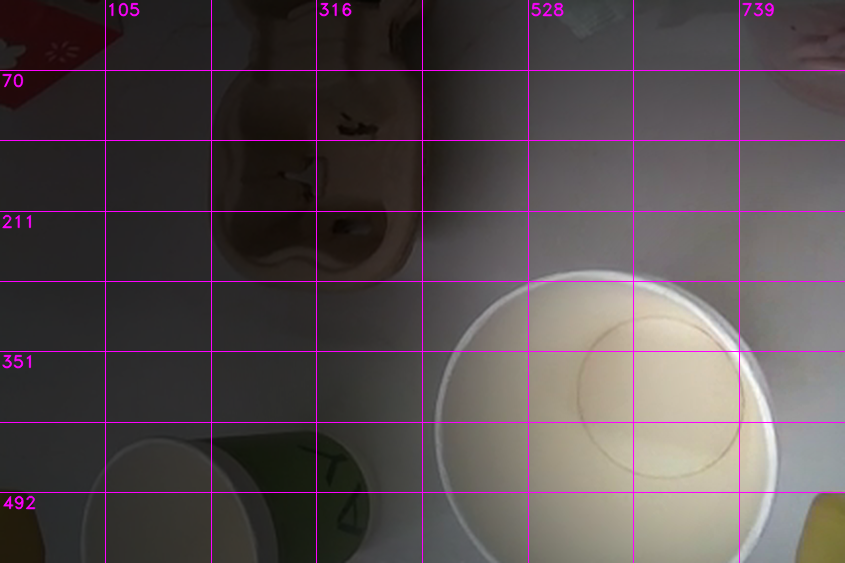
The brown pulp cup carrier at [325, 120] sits 299 millimetres from the gripper's fingertips.
